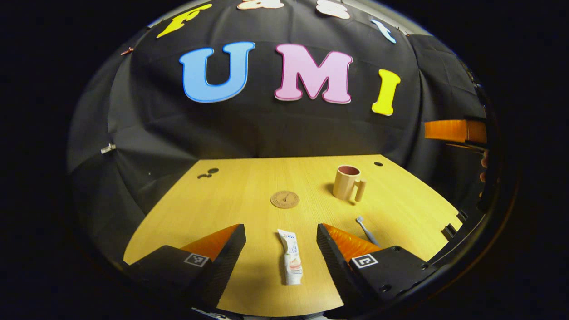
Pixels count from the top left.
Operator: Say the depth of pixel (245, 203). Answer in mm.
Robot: Estimated at 419mm.
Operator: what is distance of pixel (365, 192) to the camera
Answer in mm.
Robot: Around 475mm.
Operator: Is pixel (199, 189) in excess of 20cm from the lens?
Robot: Yep.
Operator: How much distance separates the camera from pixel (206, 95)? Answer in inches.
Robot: Somewhere near 19.5in.
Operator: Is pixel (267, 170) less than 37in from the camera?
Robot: Yep.
